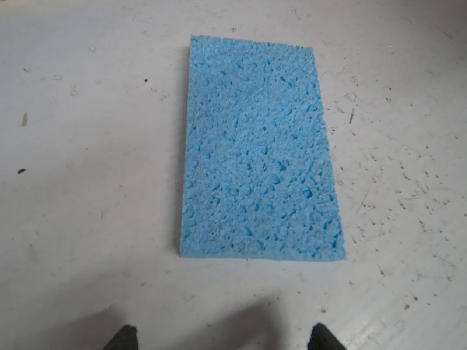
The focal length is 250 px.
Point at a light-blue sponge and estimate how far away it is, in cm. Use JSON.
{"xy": [261, 204], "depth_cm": 11.8}
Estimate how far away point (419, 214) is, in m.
0.137
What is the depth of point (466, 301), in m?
0.124
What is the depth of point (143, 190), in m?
0.128
